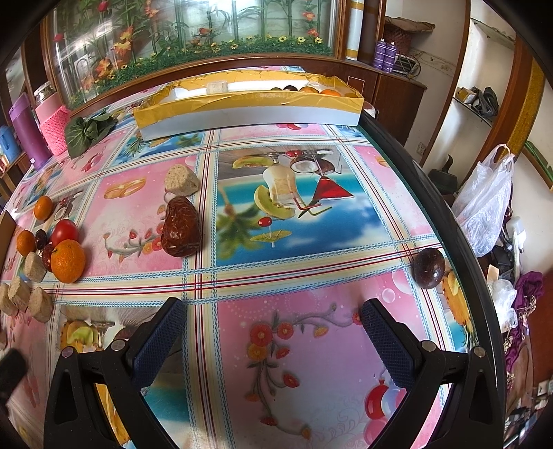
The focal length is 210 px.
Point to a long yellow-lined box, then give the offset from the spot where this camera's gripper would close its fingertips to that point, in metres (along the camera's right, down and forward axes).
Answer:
(249, 111), offset (-0.029, -0.183, 0.082)

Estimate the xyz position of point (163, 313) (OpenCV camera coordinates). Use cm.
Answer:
(-5.2, 3.6, 8.8)

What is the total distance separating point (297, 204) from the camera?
15.8cm

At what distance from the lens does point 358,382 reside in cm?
8.7

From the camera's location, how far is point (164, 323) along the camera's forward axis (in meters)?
0.083

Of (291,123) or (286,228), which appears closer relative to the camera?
(286,228)

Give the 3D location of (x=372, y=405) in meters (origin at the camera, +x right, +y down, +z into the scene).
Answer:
(0.053, 0.090, 0.077)

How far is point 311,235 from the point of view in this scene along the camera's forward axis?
0.464 ft

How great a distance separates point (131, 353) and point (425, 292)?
0.549 ft

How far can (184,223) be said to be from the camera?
0.119m

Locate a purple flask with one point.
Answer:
[29,133]

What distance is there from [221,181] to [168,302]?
0.110 metres

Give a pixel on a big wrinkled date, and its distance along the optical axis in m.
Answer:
(180, 226), 0.117 m

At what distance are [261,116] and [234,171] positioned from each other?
0.314ft

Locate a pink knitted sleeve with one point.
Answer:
(55, 128)

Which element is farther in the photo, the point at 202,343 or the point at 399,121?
the point at 399,121

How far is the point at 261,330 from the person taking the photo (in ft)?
0.348

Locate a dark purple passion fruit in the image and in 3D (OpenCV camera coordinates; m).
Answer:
(429, 268), at (0.098, 0.019, 0.107)

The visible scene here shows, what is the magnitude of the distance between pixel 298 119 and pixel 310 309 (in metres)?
0.220

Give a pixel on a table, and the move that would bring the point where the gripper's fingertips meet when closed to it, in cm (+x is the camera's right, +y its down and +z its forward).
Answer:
(391, 193), offset (10.5, -7.7, 3.9)

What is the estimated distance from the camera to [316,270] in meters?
0.127

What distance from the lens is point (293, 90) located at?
27.6 centimetres

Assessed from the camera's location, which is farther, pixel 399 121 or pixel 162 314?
pixel 399 121
